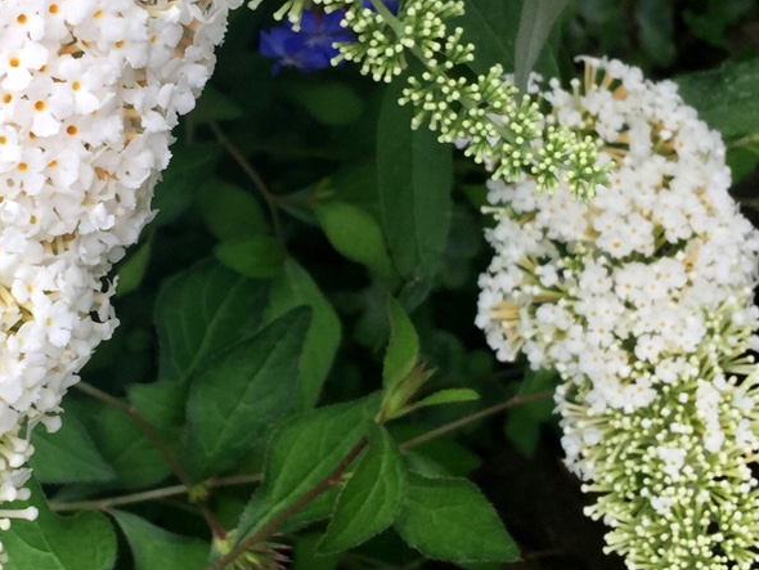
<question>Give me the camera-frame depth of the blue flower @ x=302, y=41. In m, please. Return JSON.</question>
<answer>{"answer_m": 0.571}</answer>
